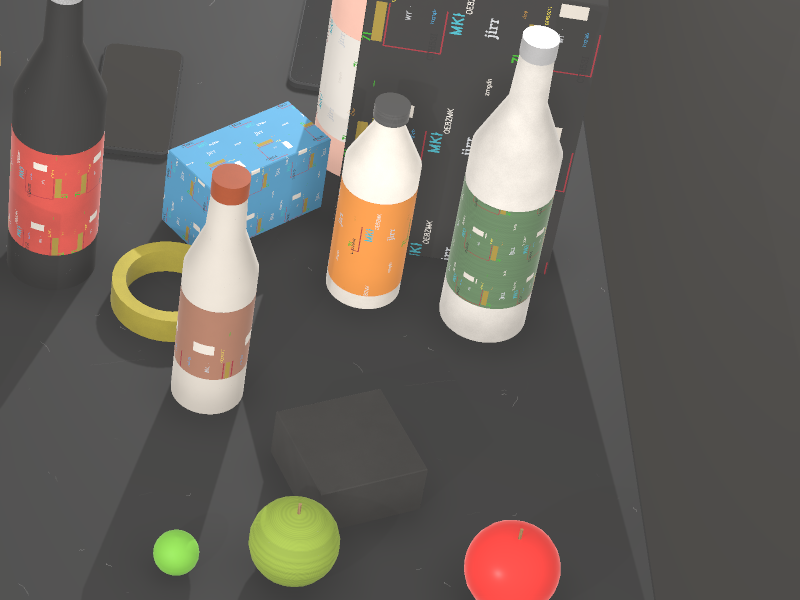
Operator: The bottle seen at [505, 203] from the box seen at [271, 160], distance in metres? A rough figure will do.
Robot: About 0.2 m, straight-line.
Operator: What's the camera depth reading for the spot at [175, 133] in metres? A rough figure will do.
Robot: Looks like 2.3 m.
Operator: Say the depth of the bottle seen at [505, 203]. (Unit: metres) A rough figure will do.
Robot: Roughly 2.1 m from the viewpoint.
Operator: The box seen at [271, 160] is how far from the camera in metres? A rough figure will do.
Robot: About 2.2 m from the camera.
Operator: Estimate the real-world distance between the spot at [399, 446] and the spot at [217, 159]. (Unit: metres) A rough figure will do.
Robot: It's about 0.3 m.
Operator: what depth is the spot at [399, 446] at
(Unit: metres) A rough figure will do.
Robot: Around 2.0 m.
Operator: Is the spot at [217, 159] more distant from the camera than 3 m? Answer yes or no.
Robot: No
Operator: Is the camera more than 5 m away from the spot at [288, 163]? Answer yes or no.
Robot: No
